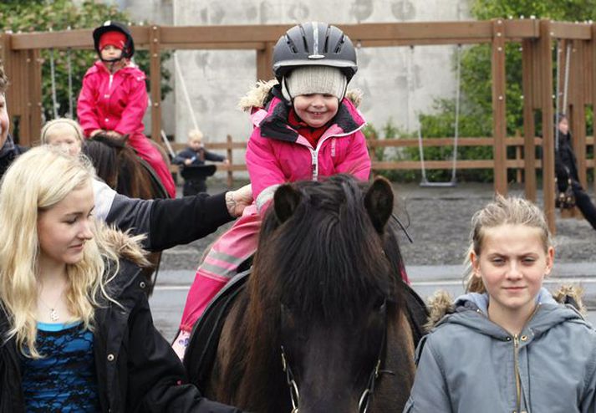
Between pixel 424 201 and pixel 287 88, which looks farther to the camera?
pixel 424 201

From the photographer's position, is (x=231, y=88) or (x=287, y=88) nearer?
(x=287, y=88)

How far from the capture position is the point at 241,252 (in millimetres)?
5844

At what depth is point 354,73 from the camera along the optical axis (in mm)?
6133

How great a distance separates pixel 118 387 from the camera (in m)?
4.27

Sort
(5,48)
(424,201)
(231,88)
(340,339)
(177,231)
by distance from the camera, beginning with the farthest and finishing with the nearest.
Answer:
(231,88)
(424,201)
(5,48)
(177,231)
(340,339)

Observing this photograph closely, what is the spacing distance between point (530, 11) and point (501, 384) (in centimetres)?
2798

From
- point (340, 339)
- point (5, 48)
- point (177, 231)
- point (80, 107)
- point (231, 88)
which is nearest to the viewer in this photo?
point (340, 339)

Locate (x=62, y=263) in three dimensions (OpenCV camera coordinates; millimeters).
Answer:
(-806, 196, 4359)

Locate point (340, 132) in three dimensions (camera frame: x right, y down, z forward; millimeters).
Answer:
(198, -343, 5914)

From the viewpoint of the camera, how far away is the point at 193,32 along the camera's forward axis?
63.0 ft

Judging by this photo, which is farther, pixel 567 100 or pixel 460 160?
pixel 460 160

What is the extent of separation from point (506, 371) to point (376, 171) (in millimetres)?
24439

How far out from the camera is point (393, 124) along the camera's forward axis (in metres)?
31.4

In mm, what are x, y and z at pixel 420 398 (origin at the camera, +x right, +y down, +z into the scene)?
(412, 648, 4309)

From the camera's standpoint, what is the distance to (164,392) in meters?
4.46

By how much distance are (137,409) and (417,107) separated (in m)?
27.8

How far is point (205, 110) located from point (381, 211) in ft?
89.7

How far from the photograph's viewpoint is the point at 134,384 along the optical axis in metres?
4.41

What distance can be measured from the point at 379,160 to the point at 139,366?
25.5m

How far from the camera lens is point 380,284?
455 centimetres

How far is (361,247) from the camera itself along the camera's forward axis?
457 cm

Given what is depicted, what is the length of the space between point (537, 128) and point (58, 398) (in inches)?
986
